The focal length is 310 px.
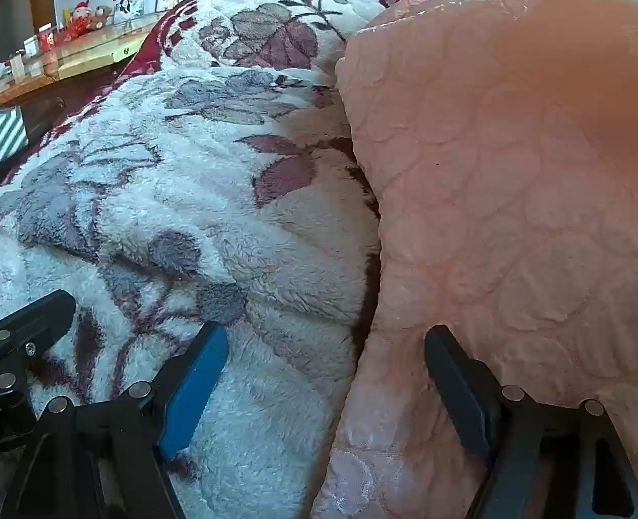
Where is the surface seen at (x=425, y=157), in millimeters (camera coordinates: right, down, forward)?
(55, -53, 151)

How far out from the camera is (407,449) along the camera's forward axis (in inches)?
3.30

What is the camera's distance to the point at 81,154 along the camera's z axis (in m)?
0.176

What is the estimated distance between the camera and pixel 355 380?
109mm

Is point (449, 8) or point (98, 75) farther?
point (98, 75)

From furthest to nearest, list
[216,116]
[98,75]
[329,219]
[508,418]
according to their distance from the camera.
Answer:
1. [98,75]
2. [216,116]
3. [329,219]
4. [508,418]

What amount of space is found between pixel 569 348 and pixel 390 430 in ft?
0.209

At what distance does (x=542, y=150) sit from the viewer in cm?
10.0

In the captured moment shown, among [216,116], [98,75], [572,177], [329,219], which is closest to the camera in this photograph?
[572,177]

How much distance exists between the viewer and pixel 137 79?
0.945 ft

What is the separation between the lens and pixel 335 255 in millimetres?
143

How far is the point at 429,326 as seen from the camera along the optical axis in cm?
11.5

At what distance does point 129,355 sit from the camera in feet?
0.322

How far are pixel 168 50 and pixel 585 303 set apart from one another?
0.525 m

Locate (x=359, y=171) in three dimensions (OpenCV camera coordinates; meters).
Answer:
(0.026, -0.057, 0.197)

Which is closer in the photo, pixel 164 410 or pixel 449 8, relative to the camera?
pixel 164 410

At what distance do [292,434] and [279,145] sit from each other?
0.175 m

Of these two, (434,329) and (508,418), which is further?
(434,329)

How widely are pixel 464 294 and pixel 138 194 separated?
0.551 feet

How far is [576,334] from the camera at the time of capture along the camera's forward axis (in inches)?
2.77

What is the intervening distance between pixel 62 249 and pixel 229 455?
0.126 metres

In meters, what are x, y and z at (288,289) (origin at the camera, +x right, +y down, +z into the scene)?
(-0.013, 0.012, 0.127)

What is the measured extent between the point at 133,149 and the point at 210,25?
11.93 inches
